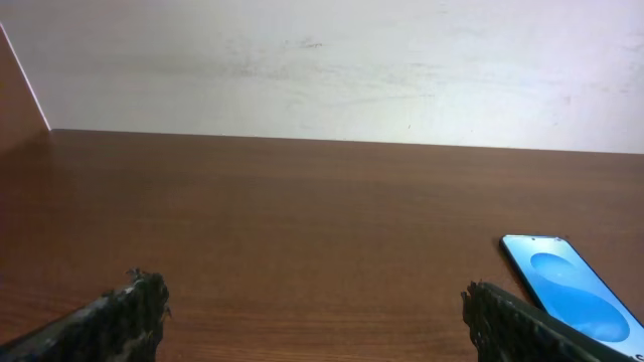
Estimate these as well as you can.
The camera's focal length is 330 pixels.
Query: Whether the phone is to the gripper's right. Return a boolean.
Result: True
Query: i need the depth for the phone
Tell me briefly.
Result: From the lens, the phone is about 30.9cm away.
